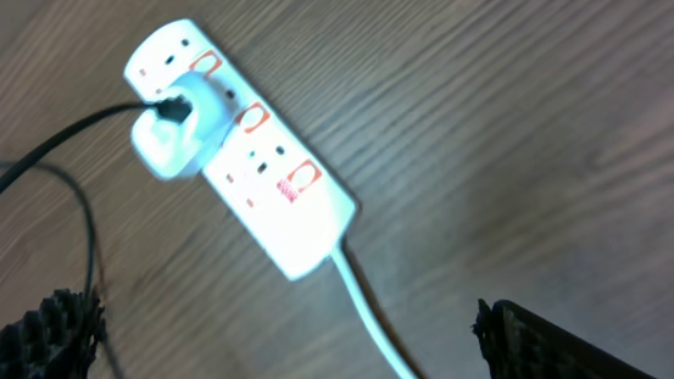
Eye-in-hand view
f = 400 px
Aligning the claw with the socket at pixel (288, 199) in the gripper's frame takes 0.7 centimeters left and 5.5 centimeters down.
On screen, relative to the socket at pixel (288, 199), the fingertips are lower.
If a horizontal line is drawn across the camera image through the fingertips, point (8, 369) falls below it.
